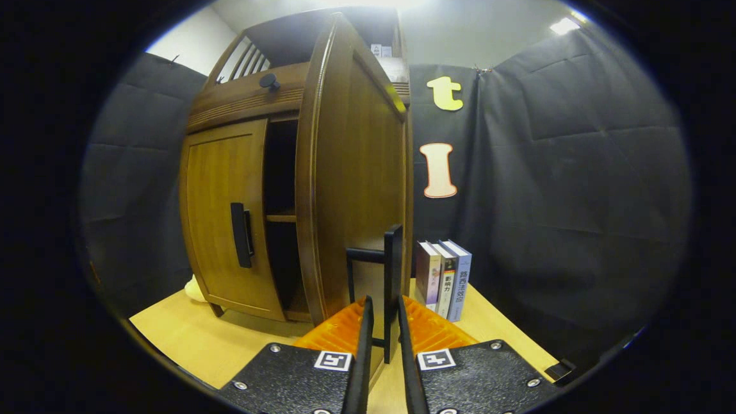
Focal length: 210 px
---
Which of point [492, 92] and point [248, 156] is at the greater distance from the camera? point [492, 92]
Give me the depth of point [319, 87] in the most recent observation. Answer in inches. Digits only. 4.9
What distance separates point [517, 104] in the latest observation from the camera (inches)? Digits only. 24.0
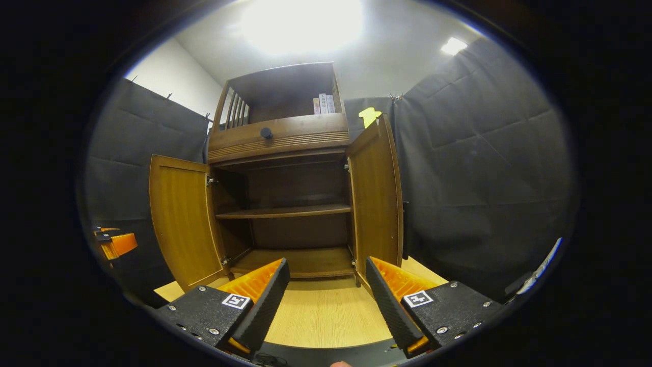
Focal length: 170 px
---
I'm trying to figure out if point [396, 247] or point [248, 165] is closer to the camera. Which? point [396, 247]
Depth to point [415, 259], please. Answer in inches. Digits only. 35.1
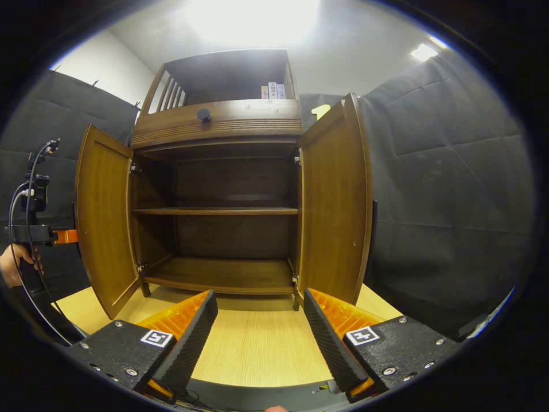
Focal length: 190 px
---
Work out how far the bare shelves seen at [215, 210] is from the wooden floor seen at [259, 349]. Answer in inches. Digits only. 17.6
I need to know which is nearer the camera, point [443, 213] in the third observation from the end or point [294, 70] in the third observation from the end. point [294, 70] in the third observation from the end
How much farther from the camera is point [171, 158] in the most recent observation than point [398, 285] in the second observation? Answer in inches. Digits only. 20.6
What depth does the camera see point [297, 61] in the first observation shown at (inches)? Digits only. 23.5
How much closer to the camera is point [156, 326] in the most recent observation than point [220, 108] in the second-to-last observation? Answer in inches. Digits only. 19.5
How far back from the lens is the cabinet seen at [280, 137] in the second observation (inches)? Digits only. 21.2
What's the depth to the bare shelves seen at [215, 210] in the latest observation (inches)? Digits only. 19.1
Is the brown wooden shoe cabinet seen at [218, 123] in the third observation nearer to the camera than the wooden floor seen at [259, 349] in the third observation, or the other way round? wooden floor
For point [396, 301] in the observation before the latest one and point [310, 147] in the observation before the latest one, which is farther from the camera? point [310, 147] in the observation before the latest one
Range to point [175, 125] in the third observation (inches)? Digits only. 18.3
